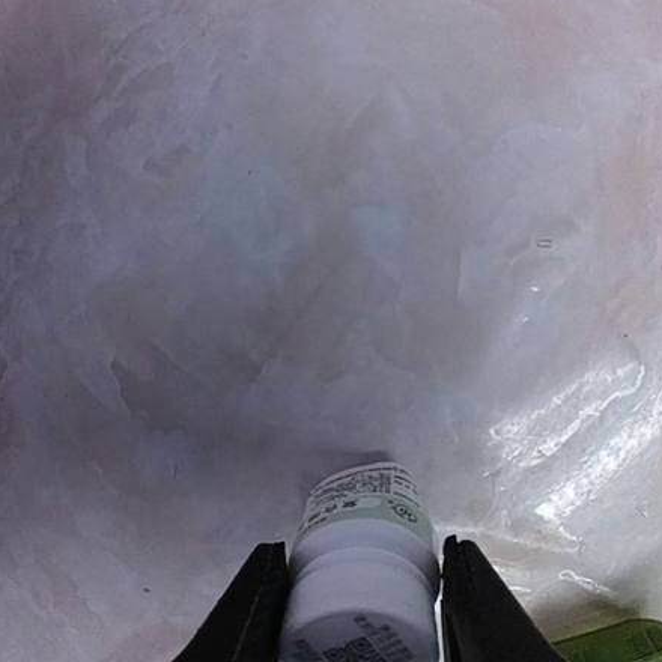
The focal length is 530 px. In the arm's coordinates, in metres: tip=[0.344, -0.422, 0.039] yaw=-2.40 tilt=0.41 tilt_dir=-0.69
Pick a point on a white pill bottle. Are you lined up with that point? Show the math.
White pill bottle: pixel (364, 570)
Spot straight below the gripper: (364, 564)
Gap right in the image ≈ 0.002 m
Gap up in the image ≈ 0.009 m
Image right, in the arm's axes = (cos(yaw), sin(yaw)) = (cos(-2.40), sin(-2.40)) = (-0.737, -0.675)
Image up, in the arm's axes = (-sin(yaw), cos(yaw)) = (0.675, -0.737)
Move = gap right × image right + gap up × image up = 0.002 × (-0.737, -0.675) + 0.009 × (0.675, -0.737) = (0.005, -0.008) m
Goal = tip + move = (0.344, -0.422) + (0.005, -0.008) = (0.349, -0.430) m
Length of the move = √(0.005² + (-0.008)²) = 0.009 m
Lined up (within 0.02 m)? 0.009 < 0.02, so yes
